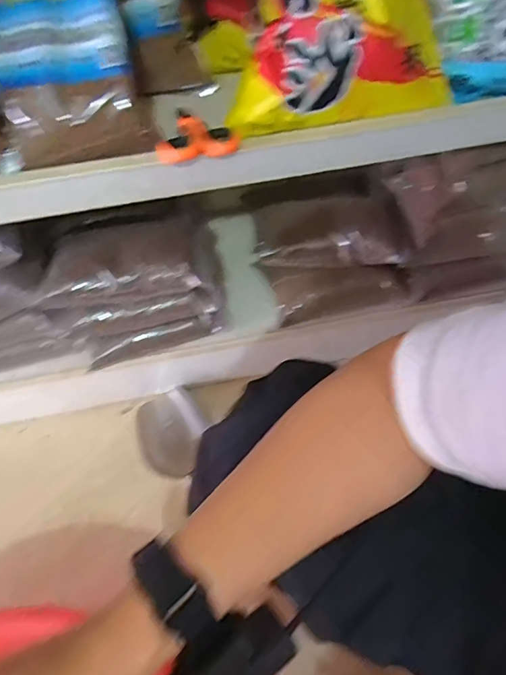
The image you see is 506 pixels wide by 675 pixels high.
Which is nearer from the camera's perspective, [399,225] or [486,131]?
[486,131]

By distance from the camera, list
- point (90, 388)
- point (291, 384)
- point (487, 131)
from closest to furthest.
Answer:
point (291, 384) < point (487, 131) < point (90, 388)

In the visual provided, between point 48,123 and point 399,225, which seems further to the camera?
point 399,225

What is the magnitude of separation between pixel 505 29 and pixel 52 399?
82.1 centimetres

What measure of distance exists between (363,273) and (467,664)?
505 mm

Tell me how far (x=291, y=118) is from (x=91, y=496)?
0.721 m

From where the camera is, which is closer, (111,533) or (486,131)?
(486,131)

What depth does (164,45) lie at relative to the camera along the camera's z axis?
50.1 cm

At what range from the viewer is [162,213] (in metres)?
0.748

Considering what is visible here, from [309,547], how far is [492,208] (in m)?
0.597

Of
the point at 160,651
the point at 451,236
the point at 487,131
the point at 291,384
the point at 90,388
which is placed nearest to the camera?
the point at 160,651

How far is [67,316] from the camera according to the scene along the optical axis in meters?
0.657

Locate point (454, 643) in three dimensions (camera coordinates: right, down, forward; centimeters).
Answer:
(18.5, 28.1, 41.1)

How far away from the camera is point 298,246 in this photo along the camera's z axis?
2.353 feet

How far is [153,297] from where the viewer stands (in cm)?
64.9

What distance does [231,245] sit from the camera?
2.963ft

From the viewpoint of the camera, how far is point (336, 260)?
0.713 meters

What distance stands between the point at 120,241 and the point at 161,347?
18.2cm

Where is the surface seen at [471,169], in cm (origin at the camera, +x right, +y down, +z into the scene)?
(28.9, -22.2, 60.0)

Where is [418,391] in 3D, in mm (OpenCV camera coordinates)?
(92, 30, 252)

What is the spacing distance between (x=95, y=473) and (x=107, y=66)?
677 millimetres

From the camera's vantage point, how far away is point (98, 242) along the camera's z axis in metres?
0.662

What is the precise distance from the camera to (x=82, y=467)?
858 mm
